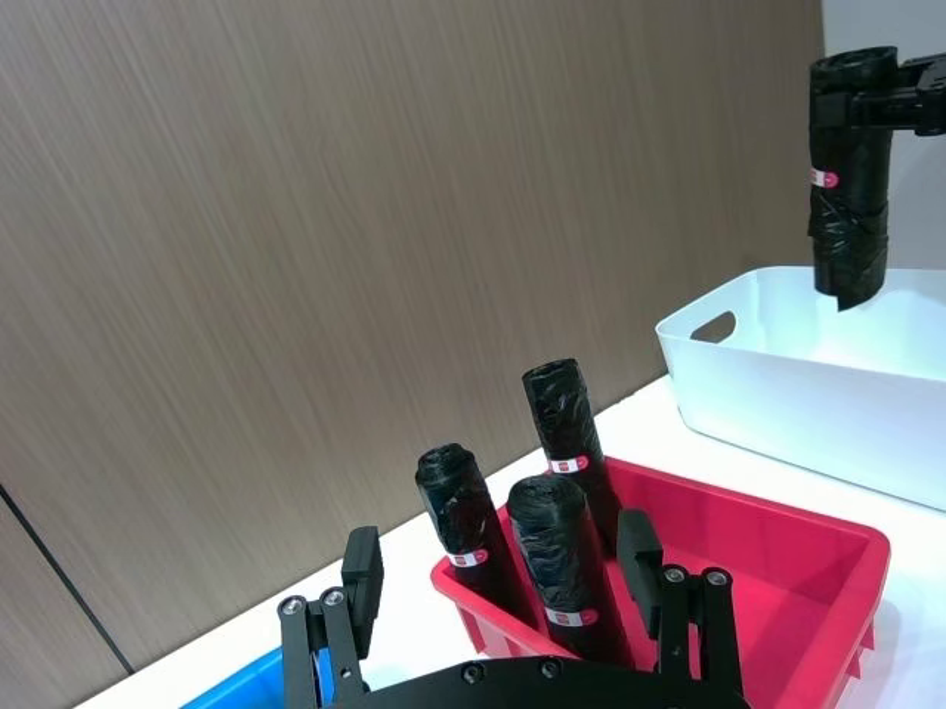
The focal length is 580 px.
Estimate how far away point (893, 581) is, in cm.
38.8
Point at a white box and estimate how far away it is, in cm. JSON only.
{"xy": [832, 392], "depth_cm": 44.2}
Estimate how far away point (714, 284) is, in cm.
76.0
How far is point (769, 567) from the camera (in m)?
0.374
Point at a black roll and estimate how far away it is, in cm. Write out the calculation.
Location: (553, 528)
Edges: (533, 585), (604, 563)
Apparent size = √((604 − 533)² + (585 − 563)²) = 74 px
Physical size ≈ 3.9 cm
Depth = focal length × physical size ÷ apparent size = 580 × 3.9 ÷ 74 = 30.6 cm
